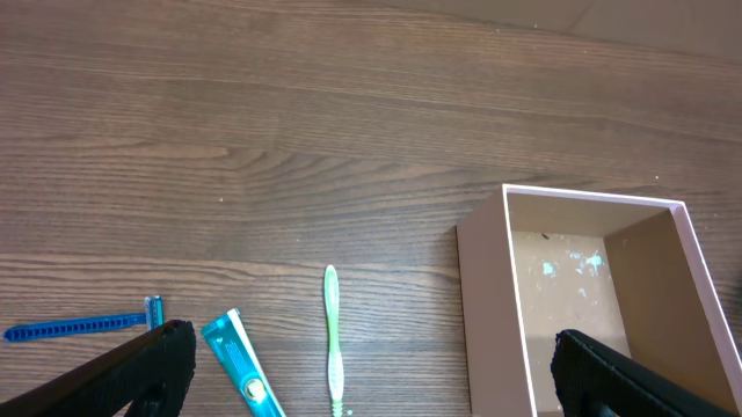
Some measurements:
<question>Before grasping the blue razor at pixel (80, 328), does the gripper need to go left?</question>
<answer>Yes</answer>
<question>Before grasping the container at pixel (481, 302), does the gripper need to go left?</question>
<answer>No</answer>
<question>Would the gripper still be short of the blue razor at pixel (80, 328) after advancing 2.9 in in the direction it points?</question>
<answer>Yes</answer>
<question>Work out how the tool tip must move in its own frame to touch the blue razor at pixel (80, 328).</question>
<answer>9.4 in to the left / 5.9 in down / 6.3 in forward</answer>
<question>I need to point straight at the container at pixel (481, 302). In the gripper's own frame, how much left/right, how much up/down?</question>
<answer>3.9 in to the right / 5.9 in down</answer>
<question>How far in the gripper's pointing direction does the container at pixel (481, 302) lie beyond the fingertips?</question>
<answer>7.7 in</answer>
